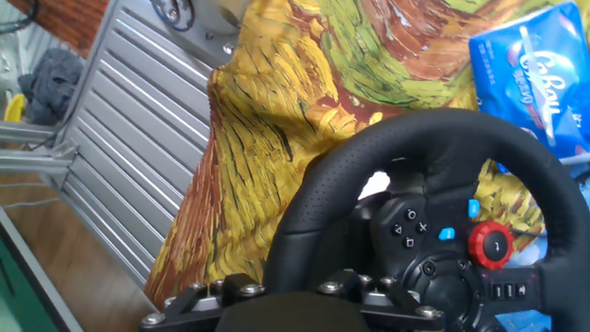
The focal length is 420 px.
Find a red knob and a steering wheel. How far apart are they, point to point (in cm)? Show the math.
Red knob: pixel (490, 238), depth ~ 31.9 cm
Steering wheel: pixel (449, 138), depth ~ 30.0 cm
Offset across the image ~ 8.4 cm
Depth offset = 31.9 - 30.0 = 1.9 cm
Distance = sqrt(offset across the image**2 + depth offset**2) = sqrt(8.4**2 + 1.9**2) = 8.6 cm
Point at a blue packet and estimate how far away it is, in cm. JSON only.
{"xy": [529, 54], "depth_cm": 39.7}
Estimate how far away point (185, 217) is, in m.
0.68
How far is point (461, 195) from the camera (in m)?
0.32
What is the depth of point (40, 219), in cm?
240.5
